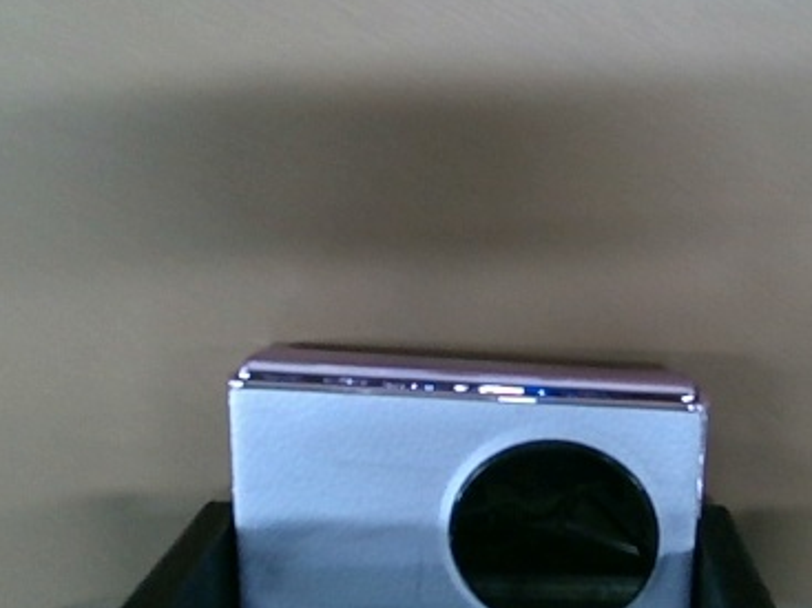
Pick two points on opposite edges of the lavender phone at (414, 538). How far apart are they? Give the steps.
Actual size ≈ 7.1 cm
Edges: (240, 538), (693, 538)
Size in the image = 693 - 240 = 453 px
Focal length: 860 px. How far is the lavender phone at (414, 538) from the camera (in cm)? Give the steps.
Depth = focal length · actual size / size in the image = 860 · 7.1 / 453 = 13.5 cm
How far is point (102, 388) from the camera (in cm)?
14.3
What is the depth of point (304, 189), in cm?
13.6
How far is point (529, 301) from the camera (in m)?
0.14
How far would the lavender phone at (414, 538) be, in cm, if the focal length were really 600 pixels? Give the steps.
Depth = focal length · actual size / size in the image = 600 · 7.1 / 453 = 9.4 cm
